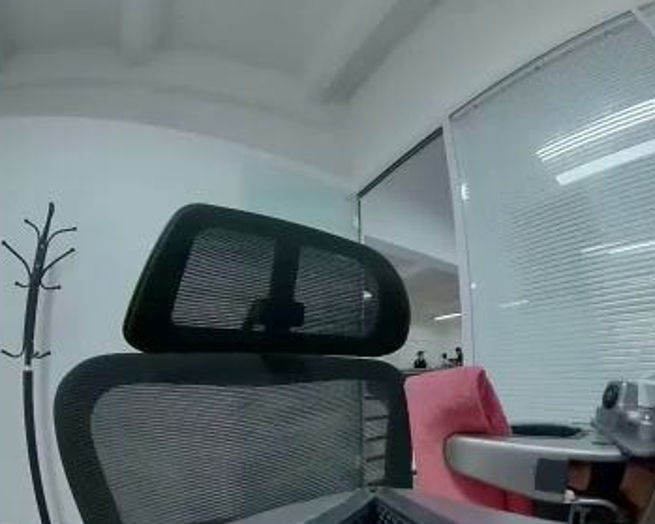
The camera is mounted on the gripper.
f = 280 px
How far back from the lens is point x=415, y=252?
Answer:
~6 feet.
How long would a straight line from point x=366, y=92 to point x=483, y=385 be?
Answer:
~9 feet.
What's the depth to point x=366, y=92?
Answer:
~8 feet.
